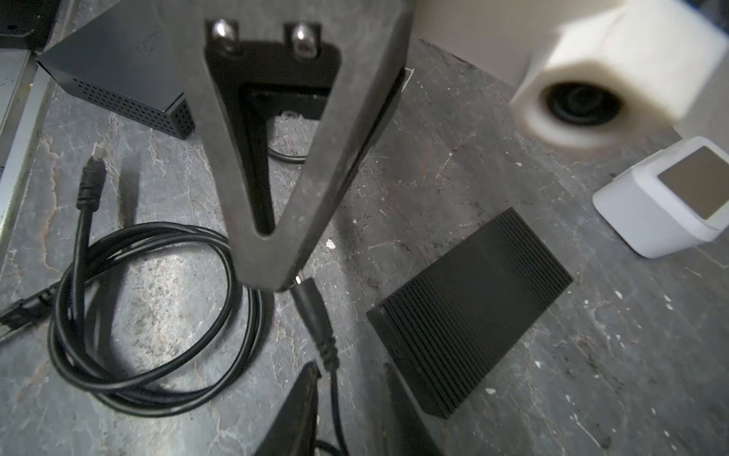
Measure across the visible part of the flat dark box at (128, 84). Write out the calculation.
Actual size ≈ 10.2 cm
Endpoints: (88, 23), (159, 130)
Size in the image = √((159 − 88)² + (130 − 23)²) = 128 px
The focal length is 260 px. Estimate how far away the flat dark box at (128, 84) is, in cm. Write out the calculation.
Depth = focal length × actual size ÷ size in the image = 260 × 10.2 ÷ 128 = 20.7 cm
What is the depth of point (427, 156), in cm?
24.7
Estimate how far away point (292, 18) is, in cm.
6.3
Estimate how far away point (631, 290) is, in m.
0.228
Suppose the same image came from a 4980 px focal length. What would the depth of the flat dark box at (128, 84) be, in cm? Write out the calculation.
Depth = focal length × actual size ÷ size in the image = 4980 × 10.2 ÷ 128 = 396.8 cm
